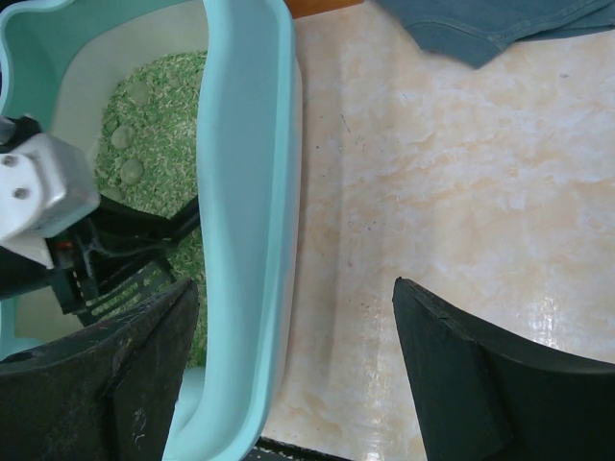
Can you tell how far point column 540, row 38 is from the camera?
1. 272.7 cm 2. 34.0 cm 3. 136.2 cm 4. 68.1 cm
2
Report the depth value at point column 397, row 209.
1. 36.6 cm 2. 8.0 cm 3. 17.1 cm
1
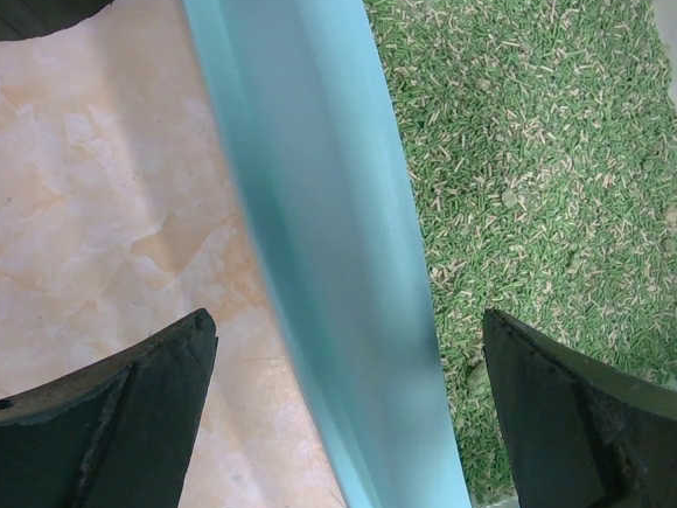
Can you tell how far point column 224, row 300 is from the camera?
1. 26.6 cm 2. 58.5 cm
1
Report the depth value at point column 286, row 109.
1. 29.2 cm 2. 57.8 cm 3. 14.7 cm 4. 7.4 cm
3
